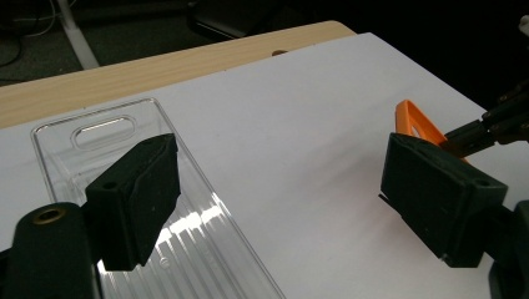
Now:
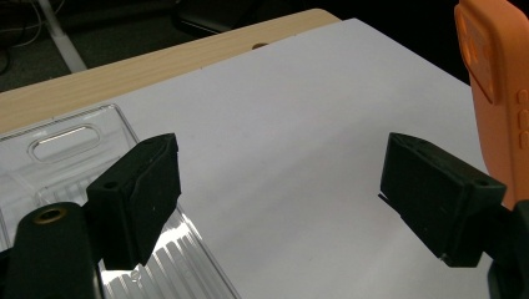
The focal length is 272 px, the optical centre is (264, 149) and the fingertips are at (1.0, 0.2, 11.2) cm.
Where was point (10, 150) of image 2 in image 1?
[57, 134]
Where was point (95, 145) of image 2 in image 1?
[129, 136]
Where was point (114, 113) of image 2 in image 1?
[152, 107]
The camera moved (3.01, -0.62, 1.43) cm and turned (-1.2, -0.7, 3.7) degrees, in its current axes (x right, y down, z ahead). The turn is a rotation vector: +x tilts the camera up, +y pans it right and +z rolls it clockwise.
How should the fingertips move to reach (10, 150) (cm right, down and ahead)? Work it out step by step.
In image 1: (57, 134)
Lens distortion: small
Without the rotation = (57, 134) rotated by (1.2, 0.7, -3.7) degrees = (61, 142)
Disparity in x = 61 - 10 = 51 px
Pixels from centre = 61 - 264 = -203 px
Depth = (focal length × move right - pixels from centre × move ahead) / disparity = (272 × 3.01 - (-203) × 1.43) / 51 = (818.72 - (-290.29)) / 51 = 1109.01 / 51 = 21.7 cm
Right of the camera ≈ -20.5 cm
Down from the camera ≈ 0.0 cm
Offset = (right, down, depth) - fingertips = (-20.5, 0.0, 21.7) - (1.0, 0.2, 11.2) = (-21.5, -0.2, 10.5) cm
Between the fingers? no
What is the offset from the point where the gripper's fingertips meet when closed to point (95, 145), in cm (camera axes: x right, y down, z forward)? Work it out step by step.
In image 1: (129, 136)
Lens distortion: small
Without the rotation = (129, 136) rotated by (1.2, 0.7, -3.7) degrees = (132, 139)
Disparity in x = 132 - 95 = 37 px
Pixels from centre = 132 - 264 = -132 px
Depth = (focal length × move right - pixels from centre × move ahead) / disparity = (272 × 3.01 - (-132) × 1.43) / 37 = (818.72 - (-188.76)) / 37 = 1007.48 / 37 = 27.2 cm
Right of the camera ≈ -17.0 cm
Down from the camera ≈ -0.5 cm
Offset = (right, down, depth) - fingertips = (-17.0, -0.5, 27.2) - (1.0, 0.2, 11.2) = (-18.0, -0.7, 16.0) cm
Between the fingers? no
